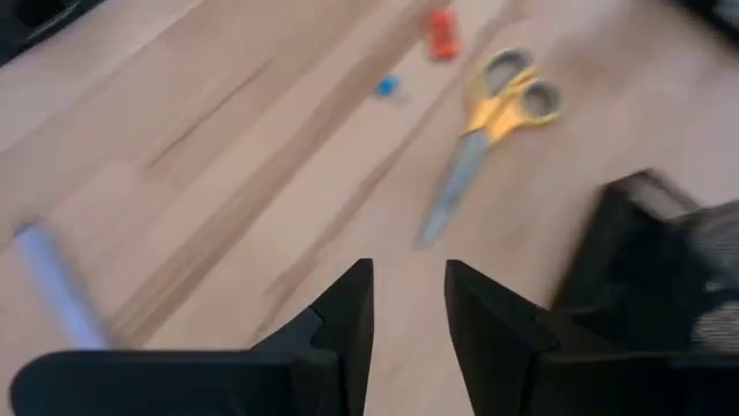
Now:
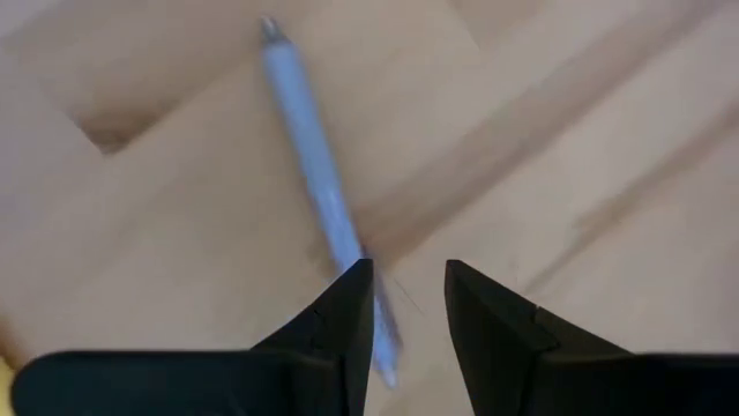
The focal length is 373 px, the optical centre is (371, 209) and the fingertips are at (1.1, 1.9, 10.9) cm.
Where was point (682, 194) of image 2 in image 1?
[349, 246]
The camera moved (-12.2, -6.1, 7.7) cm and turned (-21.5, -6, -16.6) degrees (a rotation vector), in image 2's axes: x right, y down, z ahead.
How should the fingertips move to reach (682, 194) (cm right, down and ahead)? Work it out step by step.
Match in image 1: (349, 246)
Lens distortion: small
Corrected for the turn = (349, 246) rotated by (21.5, 6, 16.6) degrees = (399, 103)
Shift in x = 399 − 682 = -283 px
Pixels from centre = 399 − 371 = 28 px
Depth = (focal length × move right − pixels from centre × move ahead) ÷ shift = (373 × (-12.2) − 28 × 7.7) ÷ (-283) = (-4550.6 − 215.6) ÷ (-283) = -4766.2 ÷ (-283) = 16.8 cm
Right of the camera ≈ 14.2 cm
Down from the camera ≈ -0.7 cm
Offset = (right, down, depth) − fingertips = (14.2, -0.7, 16.8) − (1.1, 1.9, 10.9) = (13.1, -2.6, 5.9) cm
Would the fingertips close on that exact spot? no
